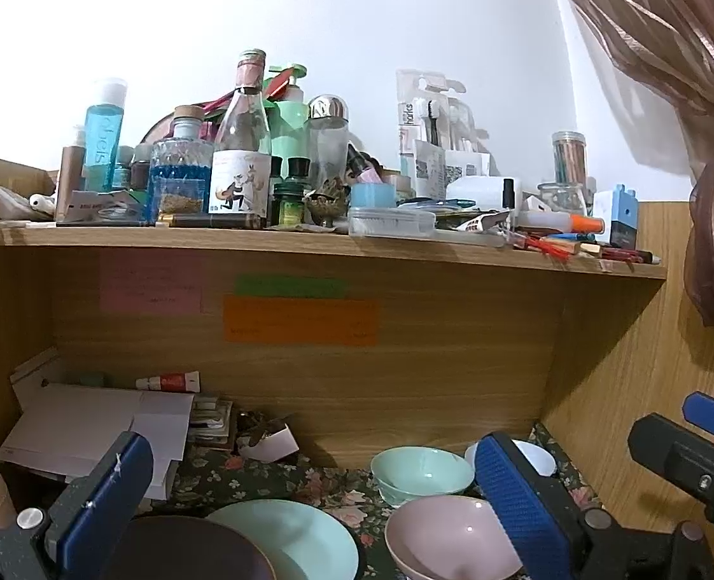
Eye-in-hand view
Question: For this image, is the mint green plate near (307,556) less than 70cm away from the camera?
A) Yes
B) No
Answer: A

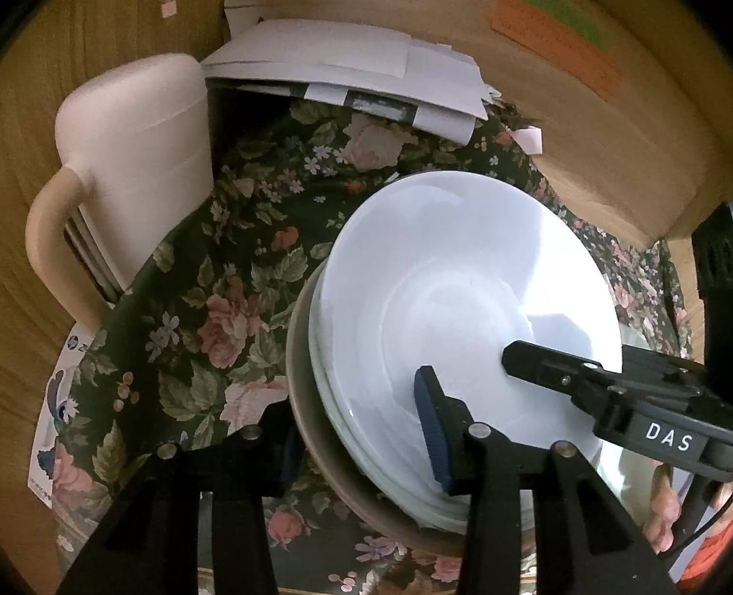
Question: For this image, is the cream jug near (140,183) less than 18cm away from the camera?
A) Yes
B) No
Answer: A

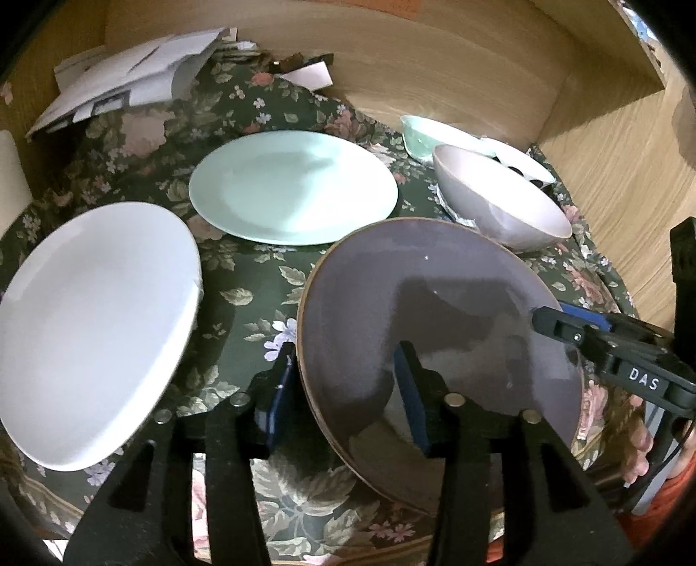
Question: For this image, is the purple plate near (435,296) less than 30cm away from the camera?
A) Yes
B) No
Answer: A

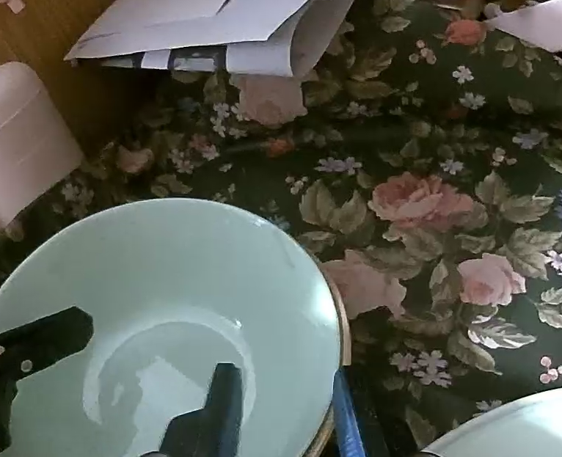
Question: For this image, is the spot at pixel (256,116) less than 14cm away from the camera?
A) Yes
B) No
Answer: B

